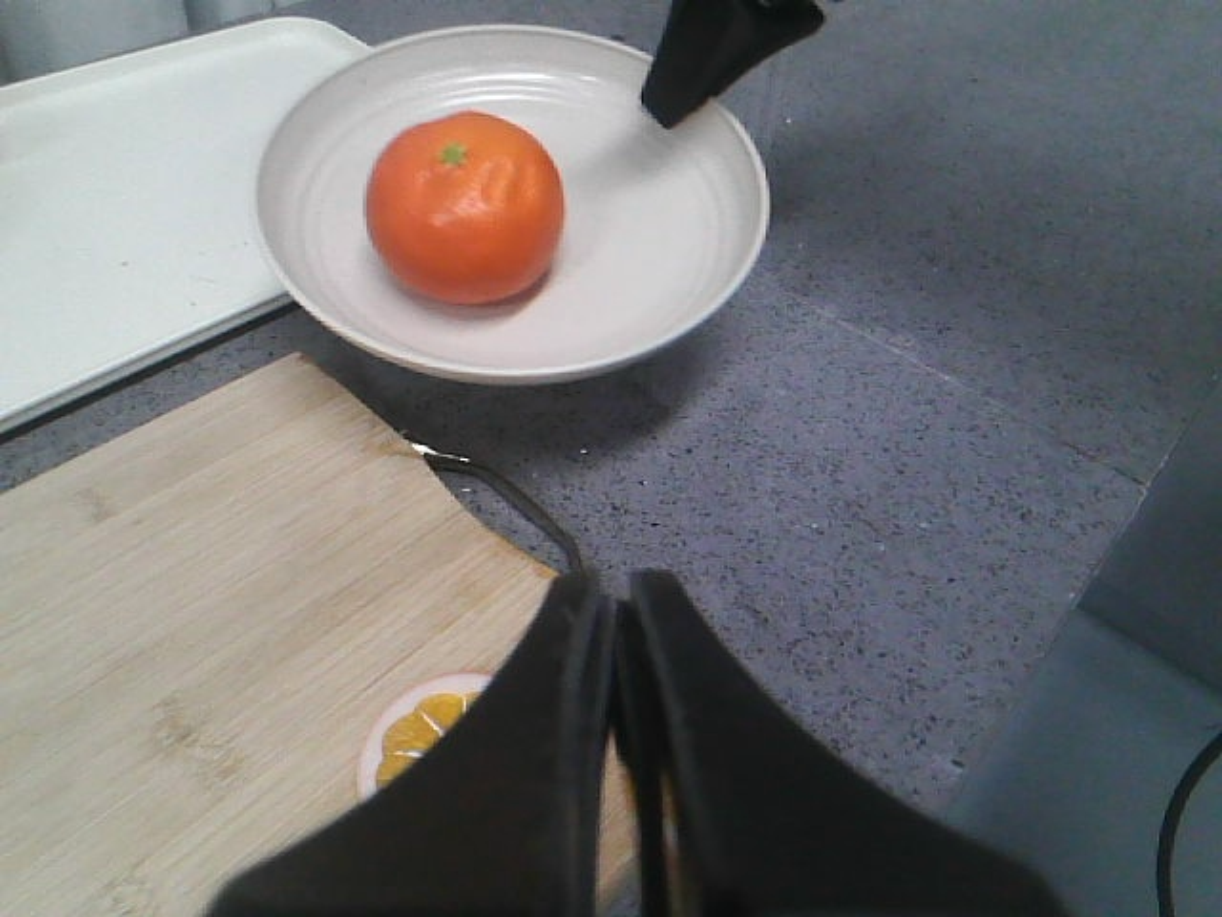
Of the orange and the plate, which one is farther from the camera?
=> plate
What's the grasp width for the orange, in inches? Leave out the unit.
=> 2.8
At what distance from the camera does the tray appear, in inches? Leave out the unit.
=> 18.6
